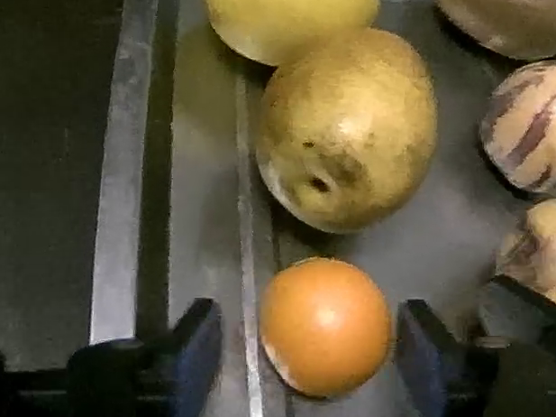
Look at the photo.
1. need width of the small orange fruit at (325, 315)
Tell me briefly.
Approximately 0.032 meters.
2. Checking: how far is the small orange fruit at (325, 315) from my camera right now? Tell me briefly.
I'd say 0.155 meters.
